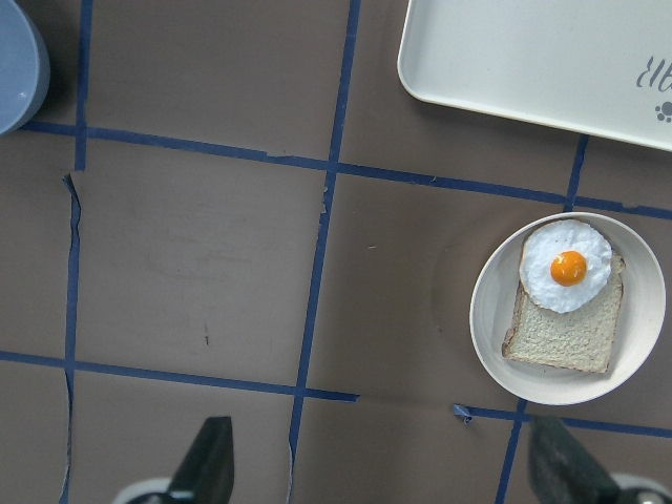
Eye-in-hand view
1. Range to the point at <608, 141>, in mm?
Roughly 478 mm
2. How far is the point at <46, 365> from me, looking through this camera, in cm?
Roughly 50.5 cm
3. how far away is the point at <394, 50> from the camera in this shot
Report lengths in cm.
Roughly 45.7 cm
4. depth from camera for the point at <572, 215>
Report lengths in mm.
Roughly 466 mm
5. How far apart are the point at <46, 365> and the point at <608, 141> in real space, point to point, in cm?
Roughly 61.6 cm
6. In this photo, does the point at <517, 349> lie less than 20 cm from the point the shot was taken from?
No
